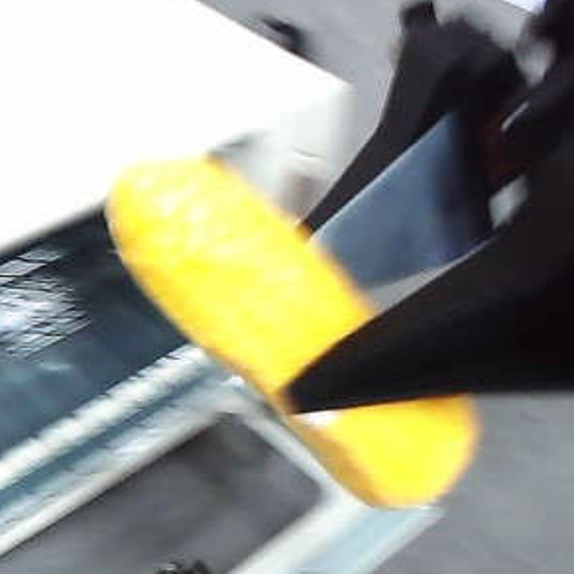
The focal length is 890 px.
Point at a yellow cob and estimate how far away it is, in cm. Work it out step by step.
Pixel: (278, 321)
Opposite edges: (127, 171), (453, 484)
Apparent size = √((453 − 127)² + (484 − 171)²) = 452 px
Actual size ≈ 10.6 cm
Distance from the camera = focal length × actual size ÷ apparent size = 890 × 10.6 ÷ 452 = 20.9 cm
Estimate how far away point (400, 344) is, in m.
0.181
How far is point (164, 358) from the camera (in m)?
0.538
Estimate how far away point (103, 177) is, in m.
0.393
